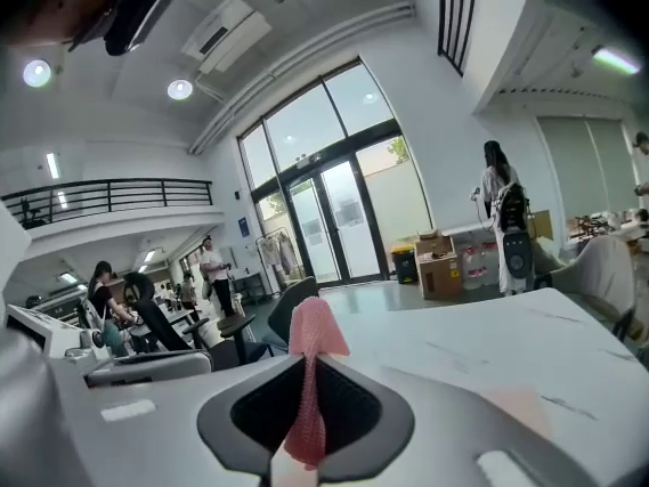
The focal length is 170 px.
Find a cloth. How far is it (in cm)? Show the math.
Location: (268, 248)
Endpoints: (266, 238), (272, 264)
Size in pixels = √((272 - 266)² + (264 - 238)²) = 27 px
Actual size ≈ 59.3 cm
Depth = focal length · actual size / size in pixels = 170 · 59.3 / 27 = 373.4 cm
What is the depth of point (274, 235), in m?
3.538
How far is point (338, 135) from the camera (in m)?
2.659
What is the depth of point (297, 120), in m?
2.911
